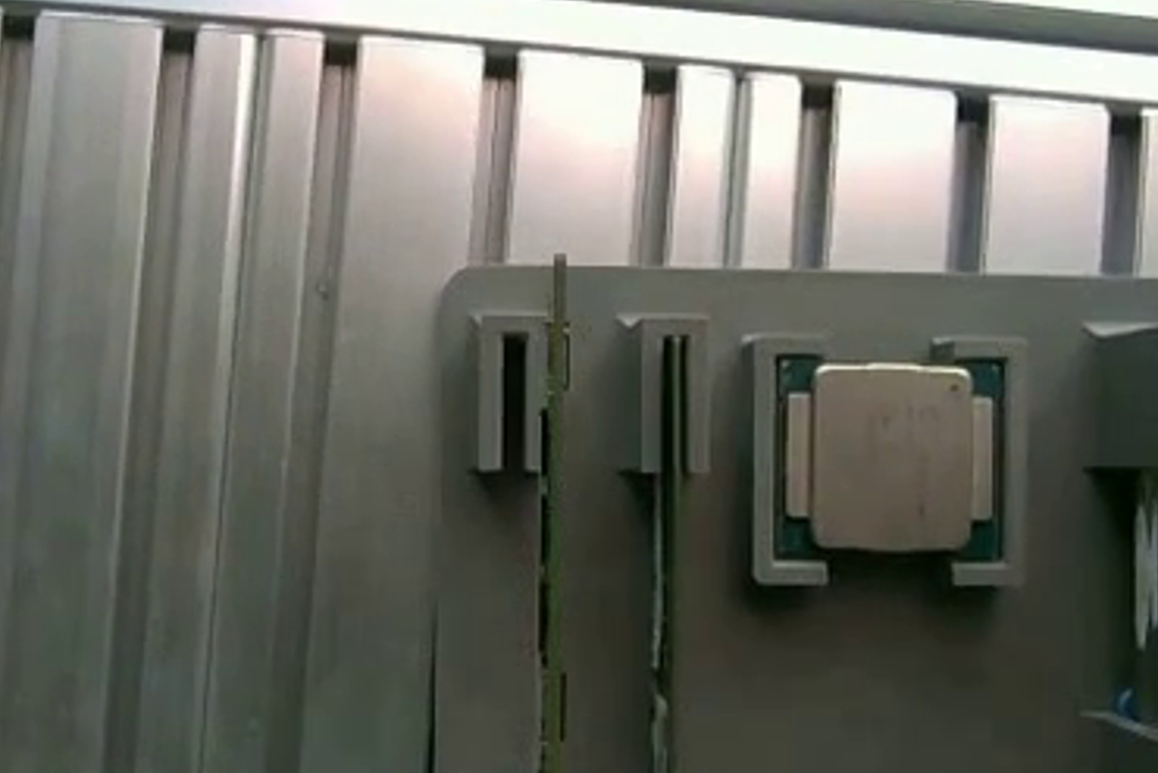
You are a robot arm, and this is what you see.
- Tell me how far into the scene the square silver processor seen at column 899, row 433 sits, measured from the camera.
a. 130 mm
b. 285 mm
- b.
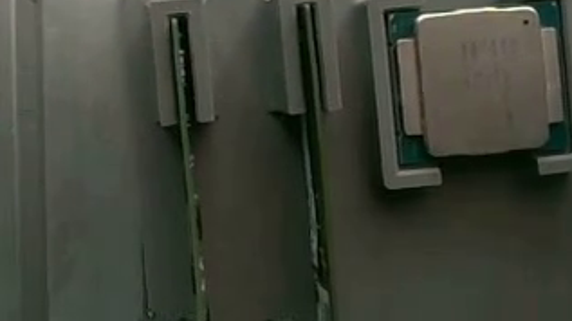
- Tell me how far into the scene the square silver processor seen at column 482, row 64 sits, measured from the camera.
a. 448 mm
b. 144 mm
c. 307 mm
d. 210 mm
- d.
